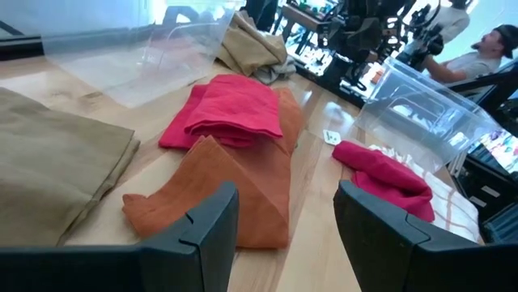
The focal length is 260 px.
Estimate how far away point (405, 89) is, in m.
0.548
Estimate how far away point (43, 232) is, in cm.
17.7
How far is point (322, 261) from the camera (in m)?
0.276
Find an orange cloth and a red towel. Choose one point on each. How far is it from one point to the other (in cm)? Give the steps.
Orange cloth: pixel (254, 165), depth: about 30.3 cm
Red towel: pixel (384, 178), depth: about 39.2 cm
Gap in the image plane: about 19.4 cm
Depth gap = 39.2 - 30.3 = 8.9 cm
Total distance = sqrt(gap in the image plane^2 + depth gap^2) = sqrt(19.4^2 + 8.9^2) = 21.3 cm
